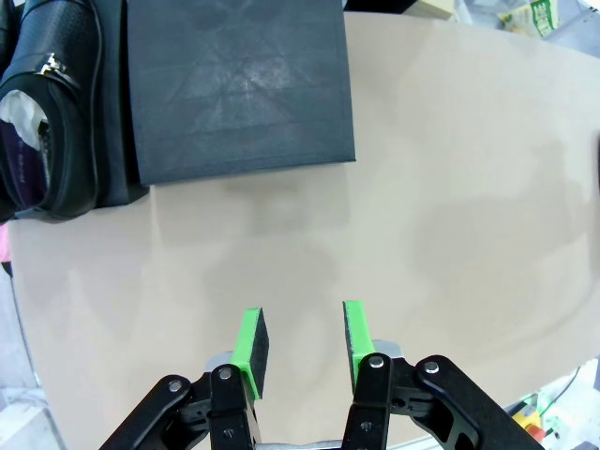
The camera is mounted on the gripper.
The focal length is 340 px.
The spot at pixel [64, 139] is 14.6 cm above the tabletop.
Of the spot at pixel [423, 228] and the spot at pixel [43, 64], the spot at pixel [423, 228] is lower.
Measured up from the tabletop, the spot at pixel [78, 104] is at 13.3 cm.
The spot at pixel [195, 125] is 7.3 cm above the tabletop.
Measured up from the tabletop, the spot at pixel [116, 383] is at 0.0 cm.
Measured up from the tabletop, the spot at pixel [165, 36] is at 9.8 cm.
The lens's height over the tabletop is 38.3 cm.
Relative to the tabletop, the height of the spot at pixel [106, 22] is 11.1 cm.
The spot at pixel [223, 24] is 9.8 cm above the tabletop.
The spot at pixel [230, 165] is 6.2 cm above the tabletop.
